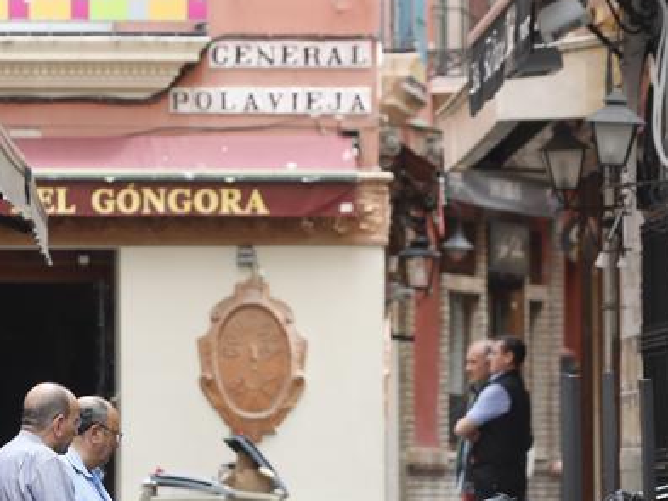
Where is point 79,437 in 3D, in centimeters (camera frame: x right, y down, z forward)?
(-103, 75, 1225)

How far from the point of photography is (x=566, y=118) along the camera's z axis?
68.6 ft

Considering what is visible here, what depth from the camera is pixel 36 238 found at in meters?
17.0

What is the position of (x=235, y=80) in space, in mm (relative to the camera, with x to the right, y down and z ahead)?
(-745, -1287, 23113)

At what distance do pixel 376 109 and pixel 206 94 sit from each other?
1302mm

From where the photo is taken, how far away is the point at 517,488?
2065 cm

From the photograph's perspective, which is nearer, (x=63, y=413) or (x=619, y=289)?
(x=63, y=413)

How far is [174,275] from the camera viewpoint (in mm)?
23174

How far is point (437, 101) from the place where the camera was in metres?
31.6

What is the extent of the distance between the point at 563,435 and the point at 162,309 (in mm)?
10288

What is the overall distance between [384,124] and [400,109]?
36cm

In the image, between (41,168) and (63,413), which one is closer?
(63,413)

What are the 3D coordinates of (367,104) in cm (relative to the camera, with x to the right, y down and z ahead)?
(25, -111, 2319)

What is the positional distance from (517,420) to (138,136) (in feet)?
13.9

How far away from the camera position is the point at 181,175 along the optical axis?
22.7 m

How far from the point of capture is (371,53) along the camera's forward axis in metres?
23.2

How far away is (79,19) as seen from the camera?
2279cm

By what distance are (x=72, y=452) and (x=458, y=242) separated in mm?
19679

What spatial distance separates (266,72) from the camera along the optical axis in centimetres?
2313

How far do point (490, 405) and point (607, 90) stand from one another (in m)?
2.22
